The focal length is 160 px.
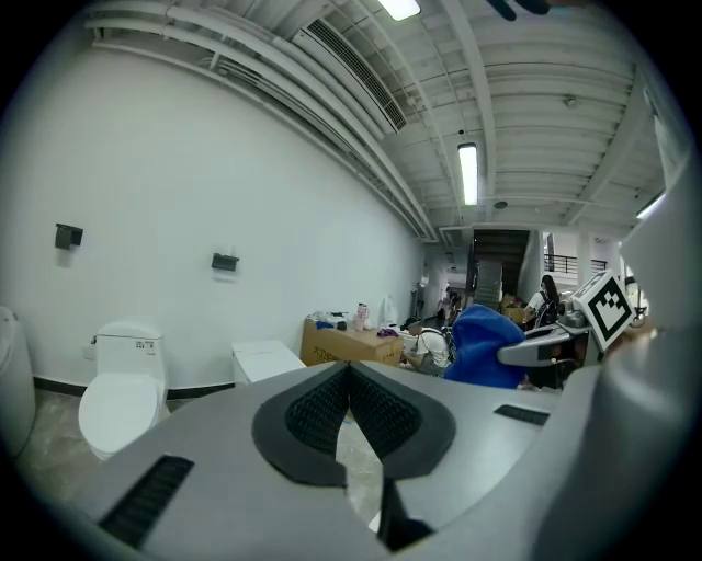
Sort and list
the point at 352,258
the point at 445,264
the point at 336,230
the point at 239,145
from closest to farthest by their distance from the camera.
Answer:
the point at 239,145 < the point at 336,230 < the point at 352,258 < the point at 445,264

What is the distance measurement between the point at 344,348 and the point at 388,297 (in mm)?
1749

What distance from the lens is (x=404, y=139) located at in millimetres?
1573

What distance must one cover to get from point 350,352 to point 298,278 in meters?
0.79

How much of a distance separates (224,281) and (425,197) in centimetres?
319.3

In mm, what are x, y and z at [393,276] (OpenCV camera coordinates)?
(808, -106, 2971)

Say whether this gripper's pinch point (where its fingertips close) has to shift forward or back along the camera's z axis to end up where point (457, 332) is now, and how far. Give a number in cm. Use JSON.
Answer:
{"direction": "forward", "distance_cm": 12.2}

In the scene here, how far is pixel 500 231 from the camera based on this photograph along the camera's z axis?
2669 millimetres

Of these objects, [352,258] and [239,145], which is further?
[352,258]

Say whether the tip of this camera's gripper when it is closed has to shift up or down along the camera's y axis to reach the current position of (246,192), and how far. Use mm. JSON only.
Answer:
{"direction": "up", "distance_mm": 731}

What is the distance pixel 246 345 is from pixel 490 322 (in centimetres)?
131.1

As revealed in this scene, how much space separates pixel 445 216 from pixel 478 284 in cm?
154.5

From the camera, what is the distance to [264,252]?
4.001 ft

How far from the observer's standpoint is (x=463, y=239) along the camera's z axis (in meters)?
3.55

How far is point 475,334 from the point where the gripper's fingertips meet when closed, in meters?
0.21

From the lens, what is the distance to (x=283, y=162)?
3.970 ft

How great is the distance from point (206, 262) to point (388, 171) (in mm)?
2060

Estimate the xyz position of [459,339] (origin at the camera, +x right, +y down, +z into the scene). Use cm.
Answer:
(17.6, 9.1, 22.9)

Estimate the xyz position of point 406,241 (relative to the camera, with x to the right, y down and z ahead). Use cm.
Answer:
(121.5, -87.0, 335.3)

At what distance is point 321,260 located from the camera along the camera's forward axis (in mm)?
1676

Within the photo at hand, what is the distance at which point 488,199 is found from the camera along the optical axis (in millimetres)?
1982

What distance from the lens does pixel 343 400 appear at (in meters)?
0.09

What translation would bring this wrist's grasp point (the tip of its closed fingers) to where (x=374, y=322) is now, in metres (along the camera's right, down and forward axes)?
(0.401, 0.596, 2.489)

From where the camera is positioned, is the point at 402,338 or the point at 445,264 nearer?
the point at 402,338

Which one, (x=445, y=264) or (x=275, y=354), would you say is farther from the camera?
(x=445, y=264)

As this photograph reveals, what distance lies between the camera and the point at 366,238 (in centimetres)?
224.1

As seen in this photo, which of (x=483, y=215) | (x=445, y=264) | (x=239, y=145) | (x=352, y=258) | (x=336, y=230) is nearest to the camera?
(x=239, y=145)
